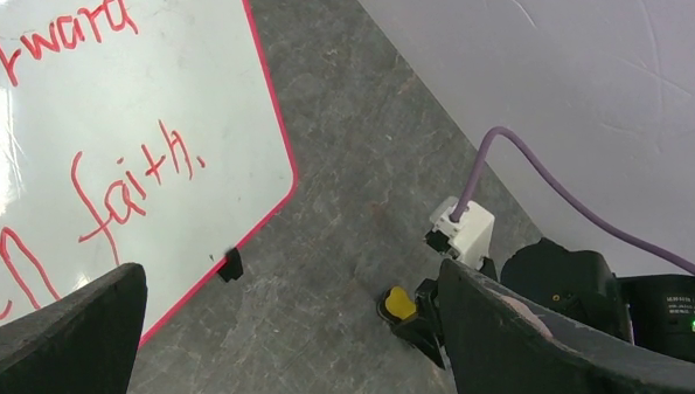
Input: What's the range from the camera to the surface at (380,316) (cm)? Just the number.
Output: 57.1
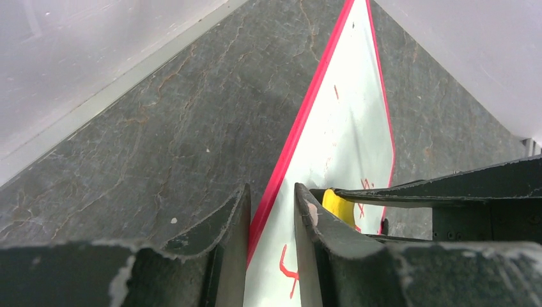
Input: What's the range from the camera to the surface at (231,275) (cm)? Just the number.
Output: 7.7
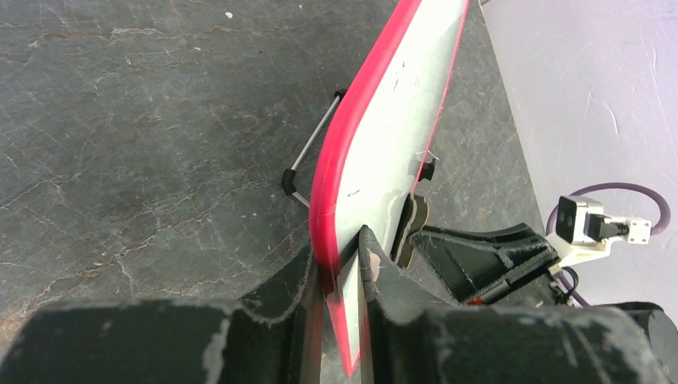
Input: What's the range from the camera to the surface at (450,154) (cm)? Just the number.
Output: 55.0
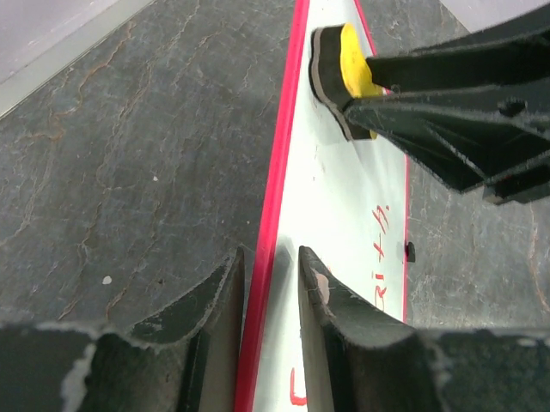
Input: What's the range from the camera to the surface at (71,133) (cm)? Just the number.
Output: 32.1
